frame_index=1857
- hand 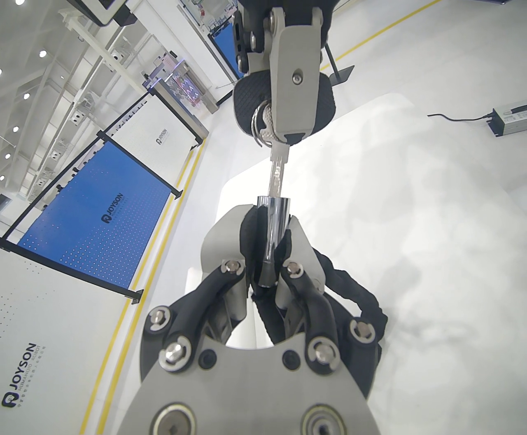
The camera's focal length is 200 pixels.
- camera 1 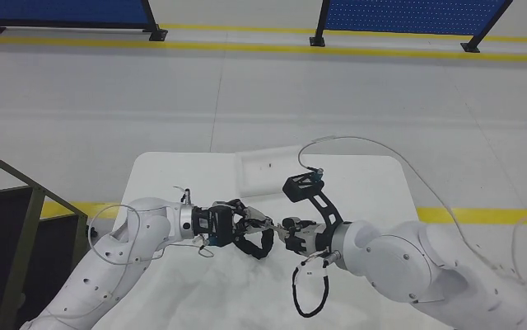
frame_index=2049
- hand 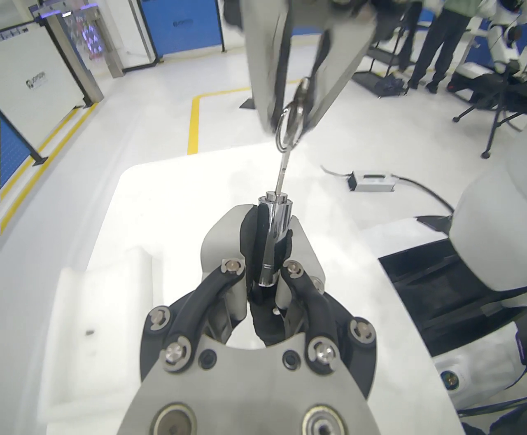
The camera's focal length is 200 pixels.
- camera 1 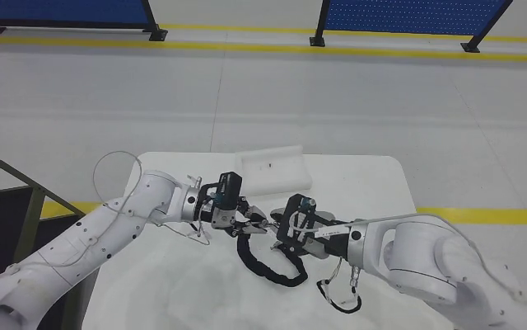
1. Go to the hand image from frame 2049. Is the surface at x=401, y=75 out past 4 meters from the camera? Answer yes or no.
no
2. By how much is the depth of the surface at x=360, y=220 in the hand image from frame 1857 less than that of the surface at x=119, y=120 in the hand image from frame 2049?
2.06 meters
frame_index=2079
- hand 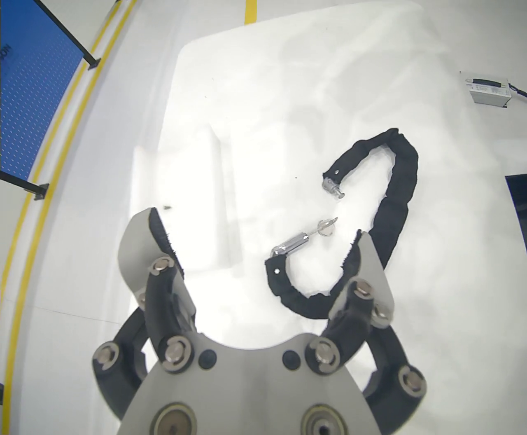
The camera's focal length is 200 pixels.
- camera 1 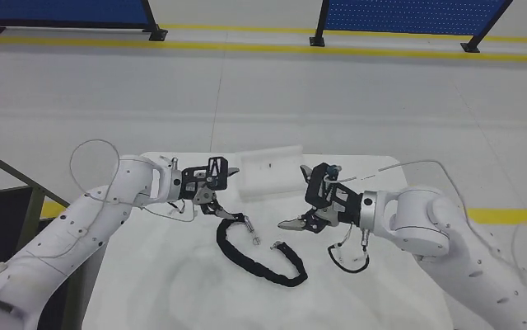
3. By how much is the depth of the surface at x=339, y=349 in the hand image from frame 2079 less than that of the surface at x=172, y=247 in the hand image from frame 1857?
2.06 meters
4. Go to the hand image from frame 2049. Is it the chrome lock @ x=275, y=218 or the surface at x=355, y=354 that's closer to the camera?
the surface at x=355, y=354
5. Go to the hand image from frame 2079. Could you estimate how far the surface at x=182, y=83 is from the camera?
approx. 0.47 meters
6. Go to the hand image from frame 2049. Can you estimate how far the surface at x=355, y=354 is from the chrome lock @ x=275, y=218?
approx. 0.07 meters
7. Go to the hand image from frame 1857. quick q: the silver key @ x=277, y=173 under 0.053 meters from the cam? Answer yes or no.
no
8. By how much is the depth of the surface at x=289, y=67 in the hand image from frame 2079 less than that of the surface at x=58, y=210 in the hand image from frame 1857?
1.27 meters
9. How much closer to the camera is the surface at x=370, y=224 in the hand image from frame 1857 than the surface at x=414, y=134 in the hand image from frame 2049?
1.38 meters
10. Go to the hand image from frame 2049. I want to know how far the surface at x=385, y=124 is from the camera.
approx. 1.85 meters
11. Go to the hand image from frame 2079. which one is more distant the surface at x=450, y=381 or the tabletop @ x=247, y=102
the tabletop @ x=247, y=102
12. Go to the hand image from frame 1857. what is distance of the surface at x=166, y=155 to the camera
approx. 3.00 meters
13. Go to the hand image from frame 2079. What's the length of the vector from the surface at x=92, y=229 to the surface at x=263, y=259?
approx. 1.42 meters
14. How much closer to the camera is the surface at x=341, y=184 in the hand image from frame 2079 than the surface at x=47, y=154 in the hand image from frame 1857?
4.14 meters
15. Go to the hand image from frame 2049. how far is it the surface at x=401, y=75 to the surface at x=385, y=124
approx. 1.42 meters
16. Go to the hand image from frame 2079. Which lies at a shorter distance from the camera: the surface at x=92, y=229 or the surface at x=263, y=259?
the surface at x=263, y=259
